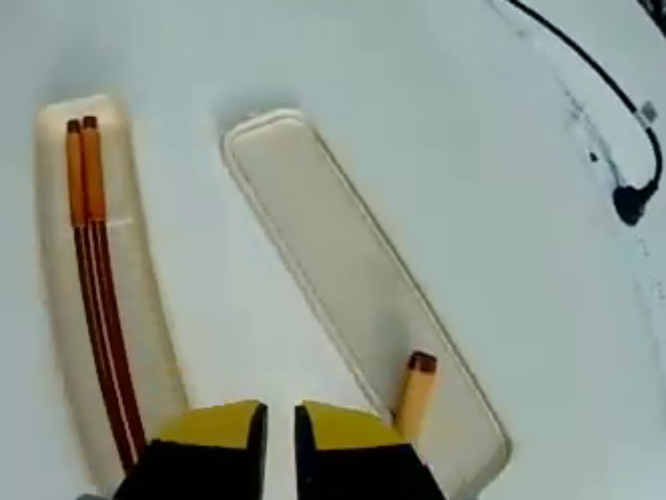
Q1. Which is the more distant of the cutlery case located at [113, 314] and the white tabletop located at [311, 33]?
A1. The white tabletop is the farther one.

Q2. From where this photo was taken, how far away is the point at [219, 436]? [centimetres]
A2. Maybe 9.0 centimetres.

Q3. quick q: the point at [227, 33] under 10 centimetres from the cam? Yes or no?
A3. no

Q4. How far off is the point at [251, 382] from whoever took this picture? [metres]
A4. Its depth is about 0.184 metres.

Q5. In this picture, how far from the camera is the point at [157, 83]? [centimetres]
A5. It's roughly 21.8 centimetres from the lens.

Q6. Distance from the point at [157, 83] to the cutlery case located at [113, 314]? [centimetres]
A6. About 13.6 centimetres.

